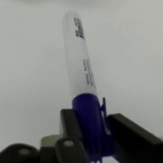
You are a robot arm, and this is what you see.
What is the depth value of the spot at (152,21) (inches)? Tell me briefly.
That's 15.6 in.

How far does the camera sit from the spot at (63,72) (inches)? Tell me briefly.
Maybe 16.1 in.

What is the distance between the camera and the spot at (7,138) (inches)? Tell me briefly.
The depth is 17.0 in.

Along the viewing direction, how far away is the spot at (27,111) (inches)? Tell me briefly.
Estimated at 16.6 in.

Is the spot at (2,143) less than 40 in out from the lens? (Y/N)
Y

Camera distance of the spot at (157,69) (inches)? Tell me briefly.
Around 16.1 in.

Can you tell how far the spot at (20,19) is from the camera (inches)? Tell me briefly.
Maybe 15.6 in.

